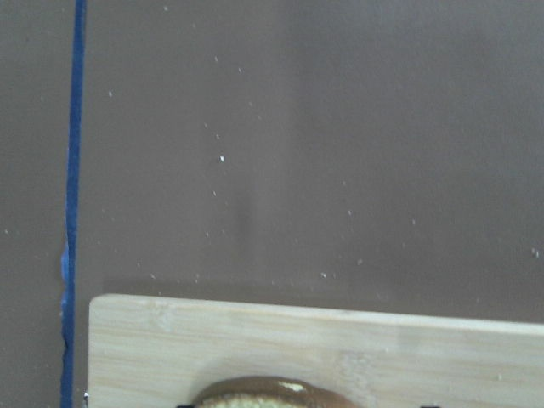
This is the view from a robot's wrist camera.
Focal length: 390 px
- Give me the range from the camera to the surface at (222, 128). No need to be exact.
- The camera is 24 centimetres from the surface at (222, 128).
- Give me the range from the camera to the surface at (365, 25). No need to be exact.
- The camera is 22 centimetres from the surface at (365, 25).
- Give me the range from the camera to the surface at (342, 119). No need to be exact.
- The camera is 22 centimetres from the surface at (342, 119).
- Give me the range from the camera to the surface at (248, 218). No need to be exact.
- The camera is 24 centimetres from the surface at (248, 218).
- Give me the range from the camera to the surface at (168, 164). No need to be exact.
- The camera is 25 centimetres from the surface at (168, 164).
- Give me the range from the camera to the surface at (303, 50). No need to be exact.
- The camera is 23 centimetres from the surface at (303, 50).
